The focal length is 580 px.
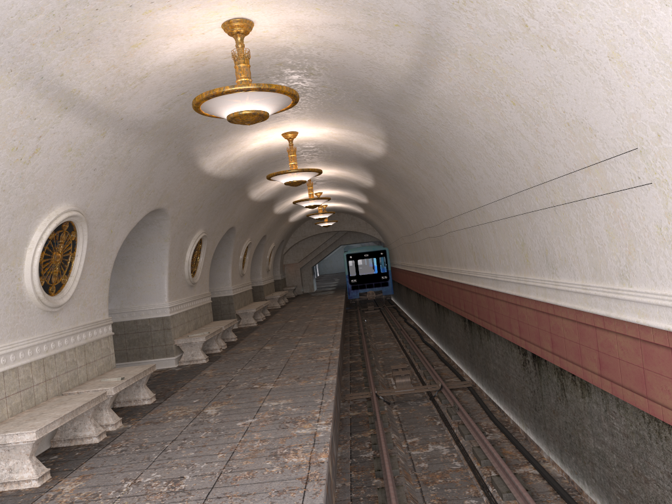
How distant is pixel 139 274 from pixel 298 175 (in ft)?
12.1

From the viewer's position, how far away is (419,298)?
19.6 meters

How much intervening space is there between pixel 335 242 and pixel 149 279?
69.9ft

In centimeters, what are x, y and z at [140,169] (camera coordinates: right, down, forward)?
(-266, -112, 794)

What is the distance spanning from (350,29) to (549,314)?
11.8ft

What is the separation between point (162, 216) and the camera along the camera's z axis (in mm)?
10142

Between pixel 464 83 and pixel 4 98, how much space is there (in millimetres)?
3947

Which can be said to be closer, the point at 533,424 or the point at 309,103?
the point at 533,424

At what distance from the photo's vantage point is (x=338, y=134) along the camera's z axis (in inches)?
410

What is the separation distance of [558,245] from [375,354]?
36.4 feet

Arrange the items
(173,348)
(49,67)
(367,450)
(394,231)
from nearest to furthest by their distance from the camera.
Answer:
(49,67), (367,450), (173,348), (394,231)

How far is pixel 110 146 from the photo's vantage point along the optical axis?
674cm

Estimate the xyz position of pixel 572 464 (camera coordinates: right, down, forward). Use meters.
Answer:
(2.59, 2.33, 6.38)

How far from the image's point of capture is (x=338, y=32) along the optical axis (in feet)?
18.5

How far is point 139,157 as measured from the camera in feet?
24.9

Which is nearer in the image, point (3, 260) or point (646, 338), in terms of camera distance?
point (646, 338)

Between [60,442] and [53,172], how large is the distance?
292 centimetres

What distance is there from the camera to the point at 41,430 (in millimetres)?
5192

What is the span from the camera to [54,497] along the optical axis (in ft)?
15.8

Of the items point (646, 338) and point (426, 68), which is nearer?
point (646, 338)

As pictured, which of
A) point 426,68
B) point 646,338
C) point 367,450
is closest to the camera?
point 646,338

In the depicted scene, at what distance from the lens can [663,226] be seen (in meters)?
3.71

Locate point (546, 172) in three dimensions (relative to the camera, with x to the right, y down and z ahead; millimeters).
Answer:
(1900, -718, 5241)
